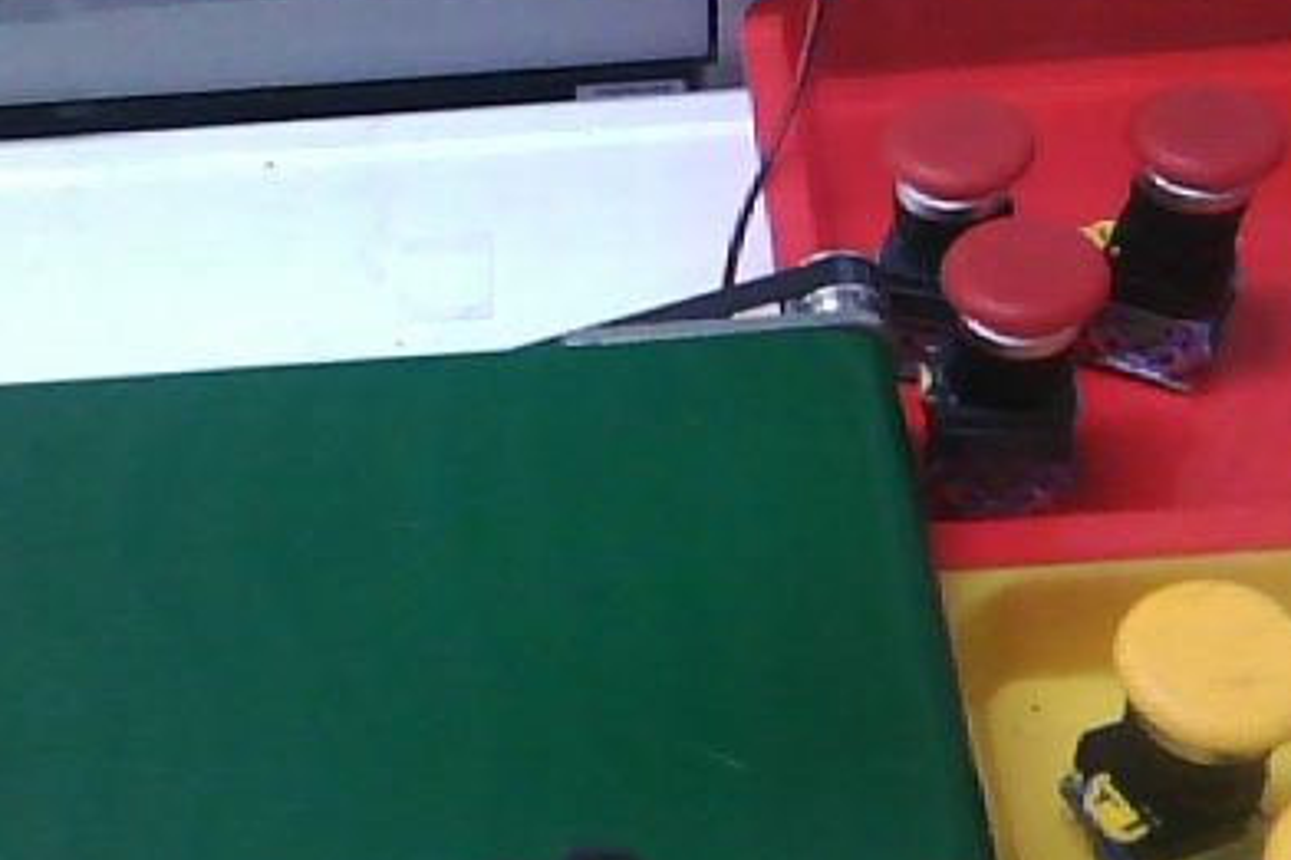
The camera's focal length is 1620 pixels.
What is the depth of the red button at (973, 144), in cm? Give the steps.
Real size ≈ 3.5 cm
Edge pixels: (887, 144), (1032, 144)
Apparent size = 1032 - 887 = 145 px
Depth = focal length · real size / apparent size = 1620 · 3.5 / 145 = 39.1 cm
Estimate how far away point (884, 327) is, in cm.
38.5
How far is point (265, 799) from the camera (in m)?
0.316
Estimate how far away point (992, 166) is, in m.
0.403
